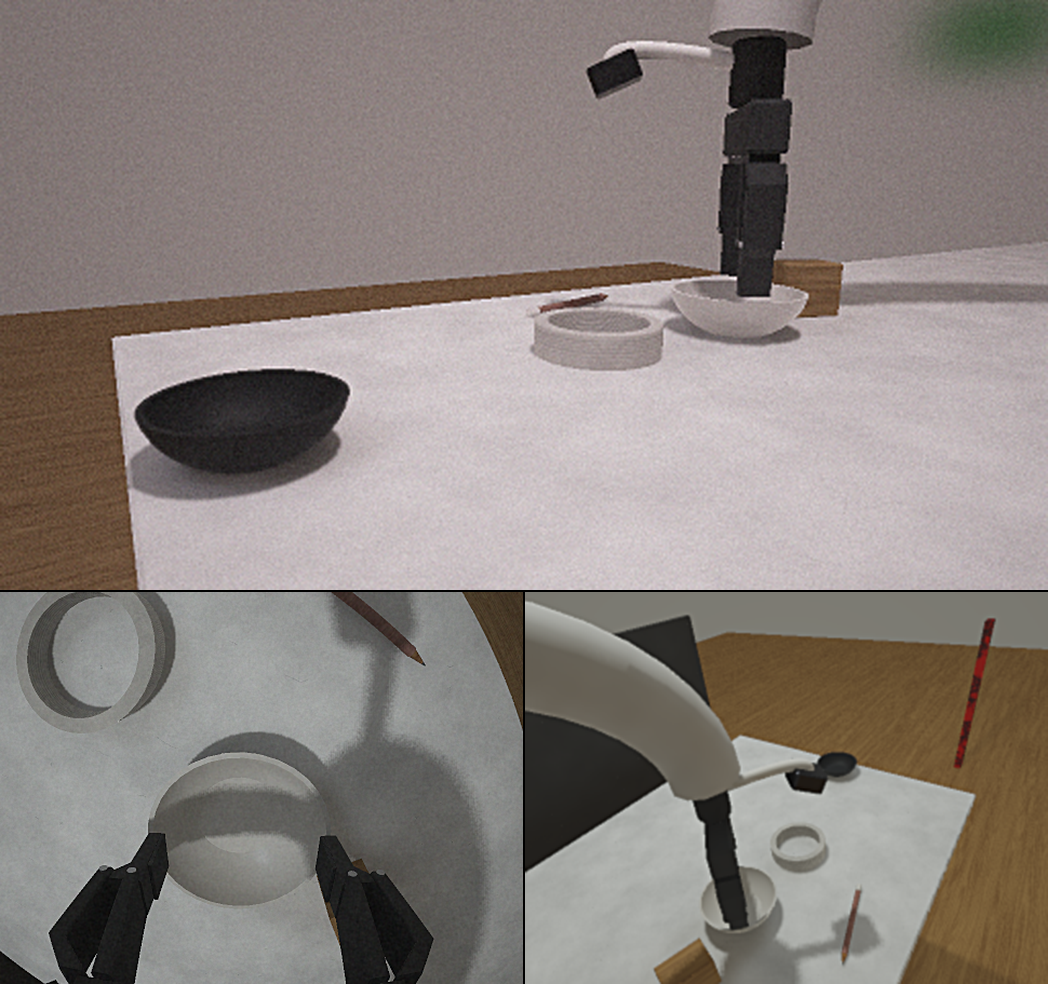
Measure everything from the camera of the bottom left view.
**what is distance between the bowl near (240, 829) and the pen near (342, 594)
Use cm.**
about 16.7 centimeters

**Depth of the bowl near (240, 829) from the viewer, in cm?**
about 22.3 centimeters

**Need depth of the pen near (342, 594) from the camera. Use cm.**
about 16.1 centimeters

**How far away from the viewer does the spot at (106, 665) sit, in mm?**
about 176 millimeters

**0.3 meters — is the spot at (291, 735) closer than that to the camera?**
yes

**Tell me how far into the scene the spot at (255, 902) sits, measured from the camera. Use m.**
about 0.212 meters

